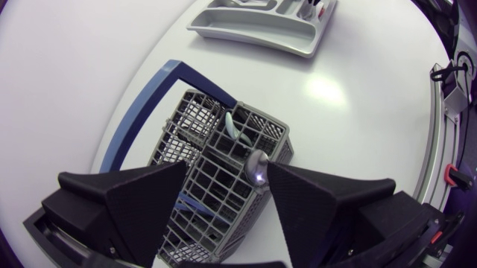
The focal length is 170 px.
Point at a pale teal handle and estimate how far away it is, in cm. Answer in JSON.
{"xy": [229, 126], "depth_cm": 15.6}
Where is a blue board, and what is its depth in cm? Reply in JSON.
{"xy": [161, 88], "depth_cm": 10.7}
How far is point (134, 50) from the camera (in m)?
0.55
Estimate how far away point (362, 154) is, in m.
0.20
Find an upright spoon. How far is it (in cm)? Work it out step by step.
Position in the image: (256, 167)
Edge pixels: (254, 186), (257, 149)
Apparent size = √((257 − 254)² + (186 − 149)²) = 37 px
Real size ≈ 3.2 cm
Depth = focal length × real size ÷ apparent size = 170 × 3.2 ÷ 37 = 14.7 cm
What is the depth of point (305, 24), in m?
0.28
